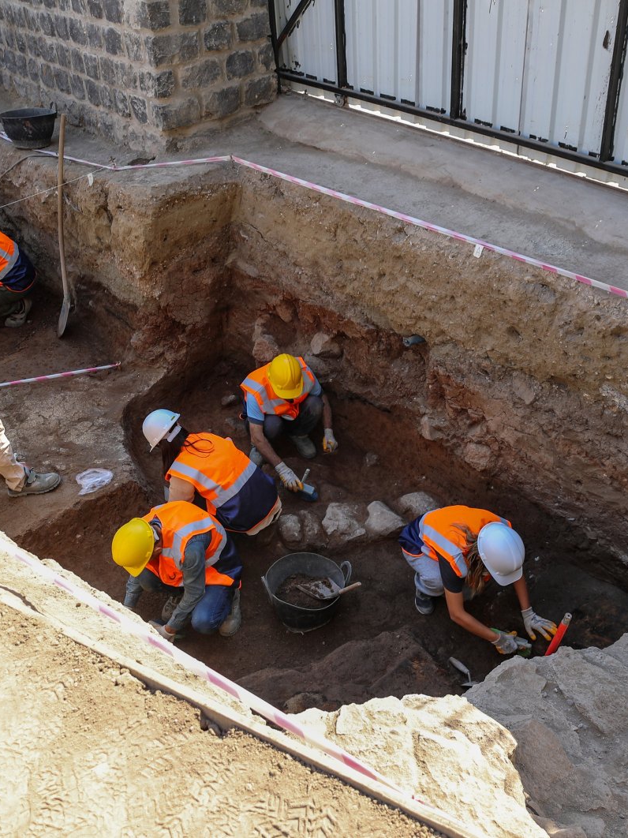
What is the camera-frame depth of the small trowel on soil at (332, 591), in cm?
502.0
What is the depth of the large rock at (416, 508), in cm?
560.5
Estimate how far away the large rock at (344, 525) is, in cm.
546.9
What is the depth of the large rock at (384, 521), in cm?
545.3
